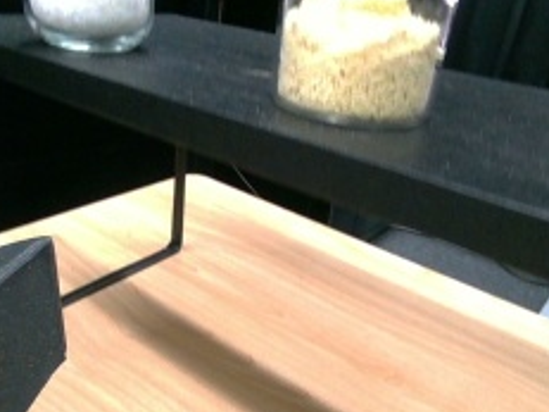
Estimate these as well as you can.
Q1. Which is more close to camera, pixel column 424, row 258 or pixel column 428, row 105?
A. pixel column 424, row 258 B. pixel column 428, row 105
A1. B

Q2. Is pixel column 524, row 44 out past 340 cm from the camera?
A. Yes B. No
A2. B

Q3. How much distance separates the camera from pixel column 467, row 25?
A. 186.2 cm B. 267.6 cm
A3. A

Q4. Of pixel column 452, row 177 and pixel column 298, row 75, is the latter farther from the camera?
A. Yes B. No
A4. A

